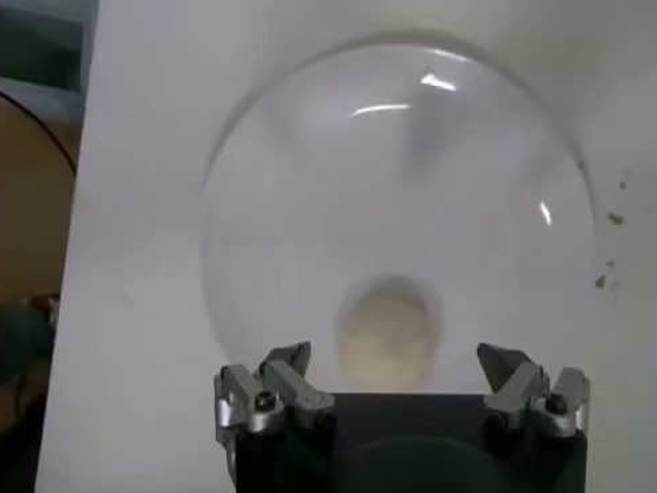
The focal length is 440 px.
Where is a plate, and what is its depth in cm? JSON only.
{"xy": [394, 172], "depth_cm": 35.5}
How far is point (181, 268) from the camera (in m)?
0.35
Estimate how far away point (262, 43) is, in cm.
34.4
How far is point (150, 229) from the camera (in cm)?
34.9
